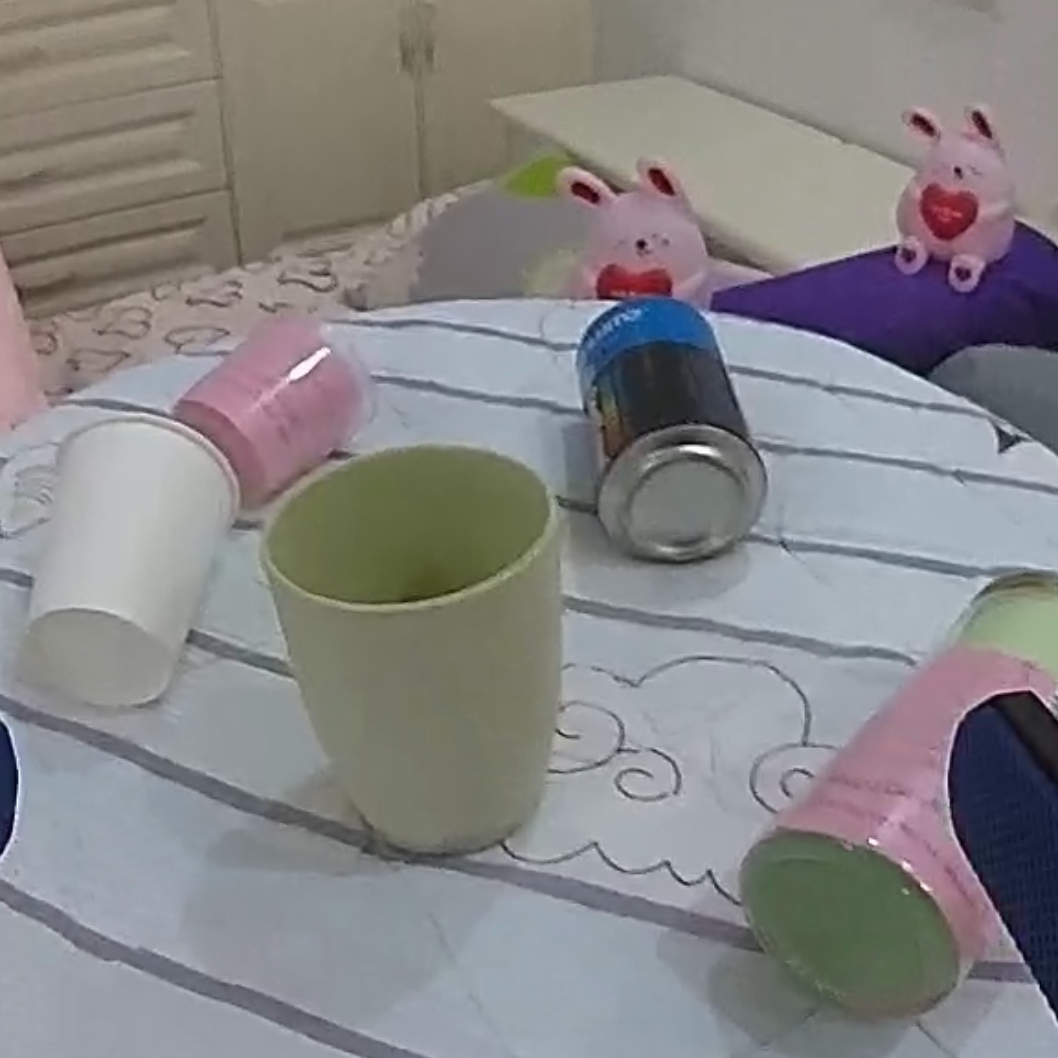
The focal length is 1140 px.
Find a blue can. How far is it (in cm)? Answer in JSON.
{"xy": [678, 456], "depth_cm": 40.6}
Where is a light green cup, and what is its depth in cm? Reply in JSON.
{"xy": [412, 564], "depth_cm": 33.5}
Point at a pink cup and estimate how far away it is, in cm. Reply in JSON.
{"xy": [280, 406], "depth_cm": 45.9}
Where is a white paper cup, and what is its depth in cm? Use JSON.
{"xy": [147, 498], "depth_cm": 37.9}
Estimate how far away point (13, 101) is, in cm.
186.3
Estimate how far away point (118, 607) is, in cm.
34.1
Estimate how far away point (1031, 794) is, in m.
0.090
